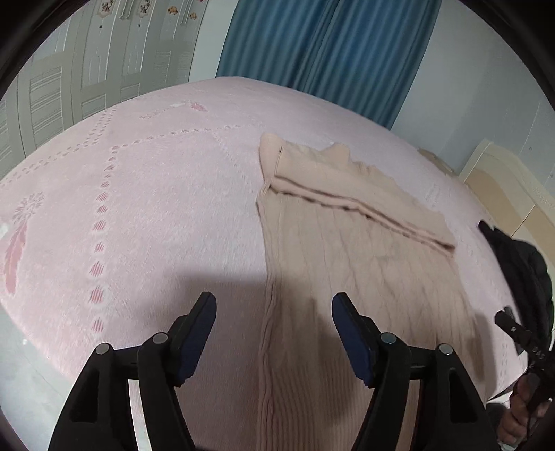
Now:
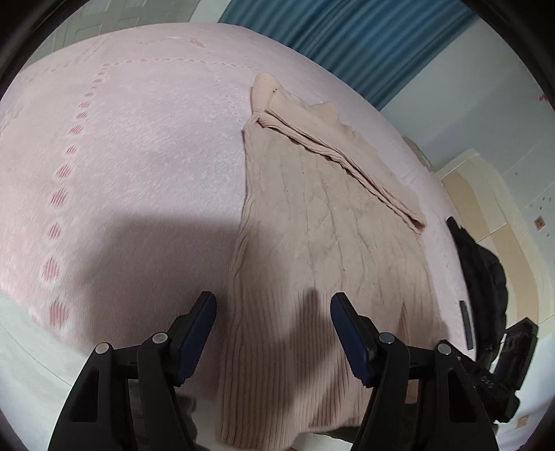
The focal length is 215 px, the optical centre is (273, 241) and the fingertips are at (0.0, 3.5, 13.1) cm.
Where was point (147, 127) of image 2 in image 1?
[165, 217]
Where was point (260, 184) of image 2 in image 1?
[280, 261]
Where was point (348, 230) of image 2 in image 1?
[373, 285]
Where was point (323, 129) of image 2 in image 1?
[336, 179]
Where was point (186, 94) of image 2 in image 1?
[196, 172]
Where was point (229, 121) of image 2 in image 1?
[242, 194]
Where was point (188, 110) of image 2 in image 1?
[201, 190]
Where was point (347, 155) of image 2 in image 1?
[364, 201]
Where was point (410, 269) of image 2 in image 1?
[443, 302]
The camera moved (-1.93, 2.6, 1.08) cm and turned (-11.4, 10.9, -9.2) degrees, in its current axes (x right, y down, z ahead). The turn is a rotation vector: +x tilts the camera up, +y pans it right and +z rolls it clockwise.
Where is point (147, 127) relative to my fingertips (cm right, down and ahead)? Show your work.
In image 1: (165, 217)
Lens distortion: too large to triangulate
Estimated depth ≈ 15.4 cm
Right of the camera ≈ -11.8 cm
Down from the camera ≈ -10.6 cm
Offset = (right, down, depth) - fingertips = (-11.8, -10.6, 15.4) - (0.0, 3.5, 13.1) = (-11.8, -14.1, 2.3) cm
Between the fingers? no
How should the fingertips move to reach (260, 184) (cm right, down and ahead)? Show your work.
In image 1: (280, 261)
Lens distortion: small
Corrected for the turn = (280, 261) rotated by (11.4, -10.9, 9.2) degrees = (239, 216)
Shift in y = 216 - 184 = 32 px
Pixels from centre = 216 - 241 = -25 px
Depth = (focal length · move down - pixels from centre · move ahead) / shift = (215 · 2.6 - (-25) · 1.08) / 32 = (559 - (-27)) / 32 = 586 / 32 = 18.3 cm
Right of the camera = (x - centre x) · depth / focal length = (260 - 273) · 18.3 / 215 = -1.1 cm
Down from the camera = (y - centre y) · depth / focal length = (184 - 241) · 18.3 / 215 = -4.9 cm
Offset = (right, down, depth) - fingertips = (-1.1, -4.9, 18.3) - (0.0, 3.5, 13.1) = (-1.1, -8.4, 5.2) cm
Between the fingers? no
